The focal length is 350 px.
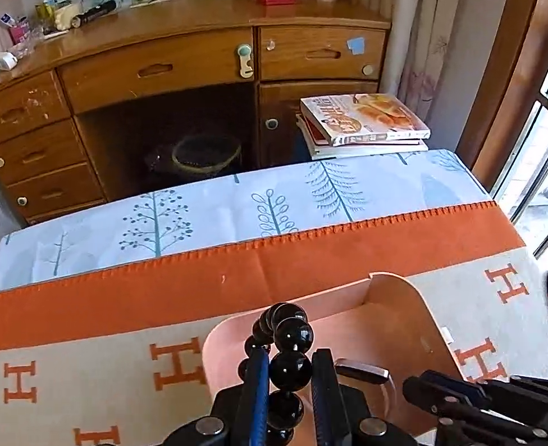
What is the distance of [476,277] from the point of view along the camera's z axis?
32.2 centimetres

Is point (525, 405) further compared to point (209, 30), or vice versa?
point (209, 30)

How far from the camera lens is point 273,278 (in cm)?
32.4

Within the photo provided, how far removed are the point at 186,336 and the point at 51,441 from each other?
6.53 inches

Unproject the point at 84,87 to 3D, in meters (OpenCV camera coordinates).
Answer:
(-0.481, -0.364, 0.744)

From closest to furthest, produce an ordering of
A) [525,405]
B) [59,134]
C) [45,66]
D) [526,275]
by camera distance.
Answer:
[525,405] → [526,275] → [45,66] → [59,134]

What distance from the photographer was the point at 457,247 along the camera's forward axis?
1.141 feet

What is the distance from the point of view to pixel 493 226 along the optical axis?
36.9 centimetres

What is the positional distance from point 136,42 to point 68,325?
682mm

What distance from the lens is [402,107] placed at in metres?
0.757

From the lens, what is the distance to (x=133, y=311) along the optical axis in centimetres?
30.1

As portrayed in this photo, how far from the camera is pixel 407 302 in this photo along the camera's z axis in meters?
0.269

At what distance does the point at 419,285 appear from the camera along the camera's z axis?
0.316 meters

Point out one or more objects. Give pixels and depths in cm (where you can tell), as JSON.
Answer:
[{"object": "pink tray", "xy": [398, 285], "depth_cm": 27.1}, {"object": "black bead bracelet", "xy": [286, 336]}, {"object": "watch", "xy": [361, 370], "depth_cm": 23.7}]

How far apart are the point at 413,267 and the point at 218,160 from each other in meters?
0.907

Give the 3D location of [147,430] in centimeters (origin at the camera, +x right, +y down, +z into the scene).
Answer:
(-10.4, 16.3, 22.8)

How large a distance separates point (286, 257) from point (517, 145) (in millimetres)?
758

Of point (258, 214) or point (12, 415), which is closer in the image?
point (12, 415)
